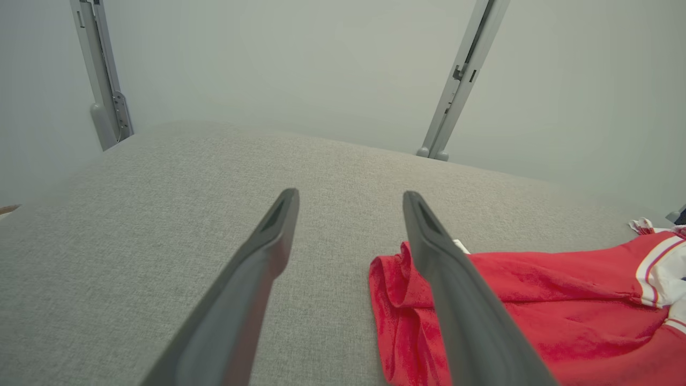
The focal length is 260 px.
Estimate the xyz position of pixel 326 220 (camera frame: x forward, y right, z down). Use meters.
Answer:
(0.285, -0.017, 0.040)

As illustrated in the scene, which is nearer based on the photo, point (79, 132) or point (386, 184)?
point (386, 184)

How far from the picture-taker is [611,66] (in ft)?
2.300

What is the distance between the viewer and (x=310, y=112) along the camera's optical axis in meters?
0.815

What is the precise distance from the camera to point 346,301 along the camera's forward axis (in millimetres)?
217

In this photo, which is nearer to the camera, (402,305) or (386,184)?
(402,305)

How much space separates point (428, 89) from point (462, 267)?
79.0 cm

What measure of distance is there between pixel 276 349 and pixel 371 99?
72.3 centimetres

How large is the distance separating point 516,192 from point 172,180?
20.15 inches

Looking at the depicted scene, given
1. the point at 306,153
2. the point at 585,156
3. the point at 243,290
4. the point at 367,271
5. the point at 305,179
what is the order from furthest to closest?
the point at 585,156 → the point at 306,153 → the point at 305,179 → the point at 367,271 → the point at 243,290

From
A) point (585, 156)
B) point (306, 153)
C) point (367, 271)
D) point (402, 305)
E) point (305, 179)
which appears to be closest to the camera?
point (402, 305)

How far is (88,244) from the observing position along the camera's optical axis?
218mm

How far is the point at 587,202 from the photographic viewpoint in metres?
0.468

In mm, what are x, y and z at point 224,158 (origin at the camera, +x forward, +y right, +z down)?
(356, -162, -35)

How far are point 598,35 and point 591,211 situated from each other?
56.9 cm

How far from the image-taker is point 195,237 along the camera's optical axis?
0.242 meters

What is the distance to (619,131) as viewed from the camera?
2.612ft

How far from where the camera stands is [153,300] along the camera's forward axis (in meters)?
0.191

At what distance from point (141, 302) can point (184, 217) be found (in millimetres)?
90

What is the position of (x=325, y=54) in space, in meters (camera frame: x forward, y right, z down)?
(0.722, -0.047, -0.359)

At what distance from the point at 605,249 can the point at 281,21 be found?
808 mm

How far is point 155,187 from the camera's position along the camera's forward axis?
11.37 inches

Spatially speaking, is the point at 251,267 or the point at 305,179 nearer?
the point at 251,267
